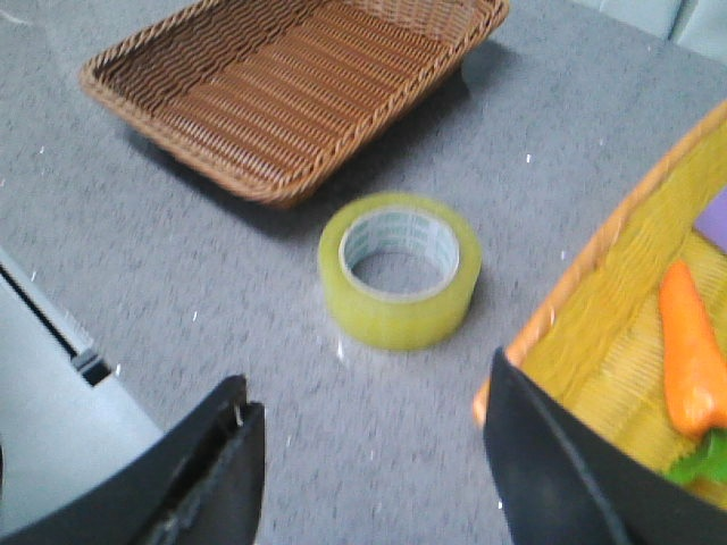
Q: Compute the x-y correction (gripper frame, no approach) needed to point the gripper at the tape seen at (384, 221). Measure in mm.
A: Right by 13 mm; down by 48 mm.
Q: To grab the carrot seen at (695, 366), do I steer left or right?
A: Right.
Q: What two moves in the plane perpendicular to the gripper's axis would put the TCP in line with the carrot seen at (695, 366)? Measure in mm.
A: Right by 190 mm; down by 102 mm.
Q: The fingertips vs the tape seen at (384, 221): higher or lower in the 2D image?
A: Lower.
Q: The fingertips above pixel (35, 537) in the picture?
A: Yes.
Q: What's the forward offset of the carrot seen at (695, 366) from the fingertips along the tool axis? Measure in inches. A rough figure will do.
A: About 7 in.
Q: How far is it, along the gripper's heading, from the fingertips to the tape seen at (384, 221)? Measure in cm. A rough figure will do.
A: About 30 cm.
